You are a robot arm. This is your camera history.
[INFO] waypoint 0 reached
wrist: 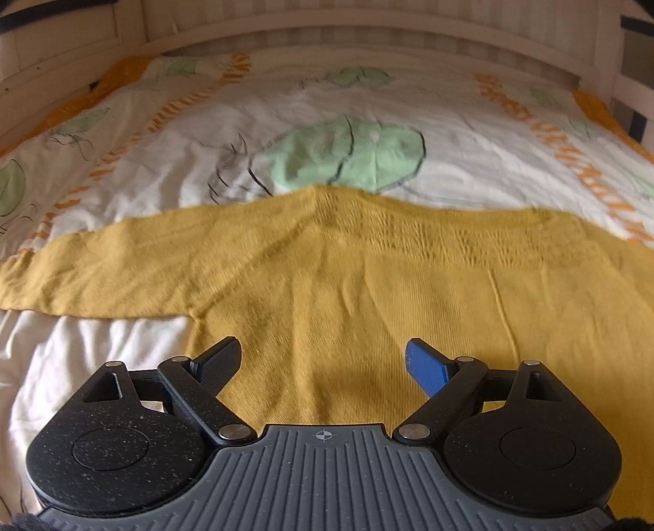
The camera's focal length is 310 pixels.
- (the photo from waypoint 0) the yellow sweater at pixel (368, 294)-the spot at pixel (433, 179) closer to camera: yellow sweater at pixel (368, 294)
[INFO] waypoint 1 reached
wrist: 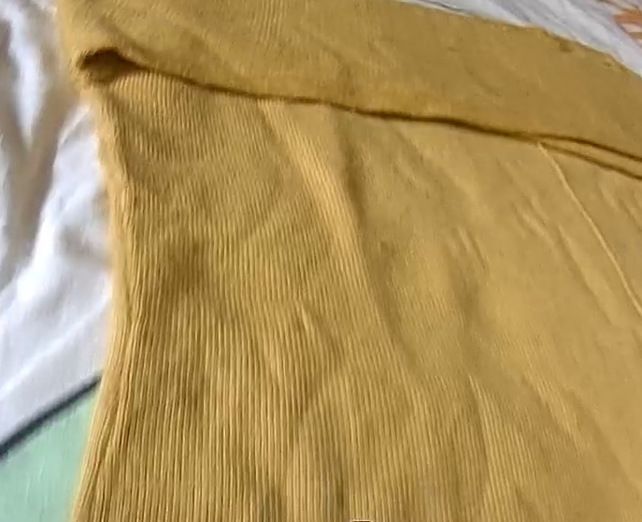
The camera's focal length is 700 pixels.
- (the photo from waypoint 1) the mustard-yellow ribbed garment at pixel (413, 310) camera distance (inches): 8
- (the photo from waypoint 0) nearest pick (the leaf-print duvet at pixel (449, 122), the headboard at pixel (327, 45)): leaf-print duvet
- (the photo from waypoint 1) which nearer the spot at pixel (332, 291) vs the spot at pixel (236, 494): spot at pixel (236, 494)
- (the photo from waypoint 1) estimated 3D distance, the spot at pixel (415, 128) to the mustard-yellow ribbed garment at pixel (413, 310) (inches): 4
